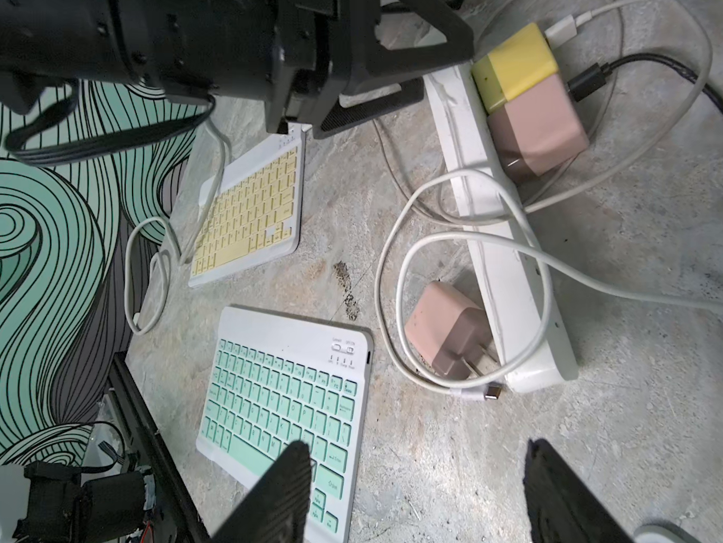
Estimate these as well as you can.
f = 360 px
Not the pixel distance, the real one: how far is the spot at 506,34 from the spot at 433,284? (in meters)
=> I get 0.175 meters.
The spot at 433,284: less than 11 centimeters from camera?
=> No.
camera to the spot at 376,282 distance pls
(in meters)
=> 0.281 meters.
